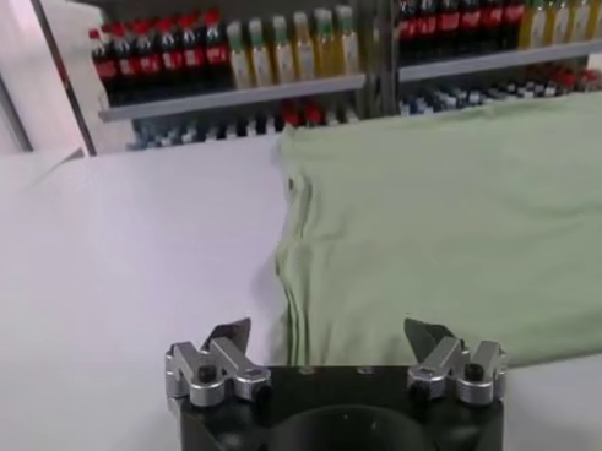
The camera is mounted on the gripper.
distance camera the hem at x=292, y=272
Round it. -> 0.31 metres from the camera.
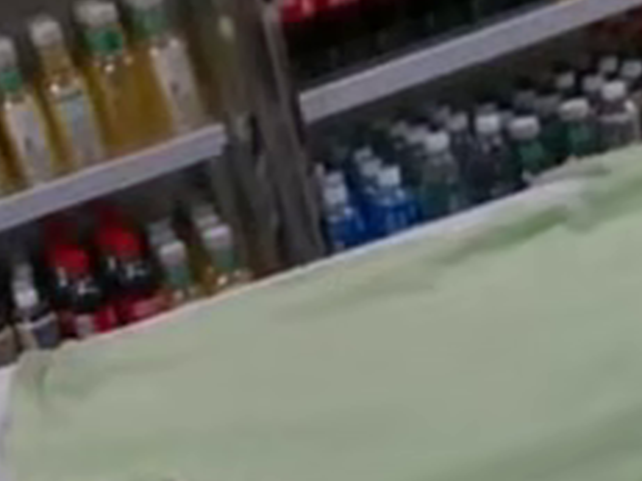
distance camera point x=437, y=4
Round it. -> 1.38 metres from the camera.
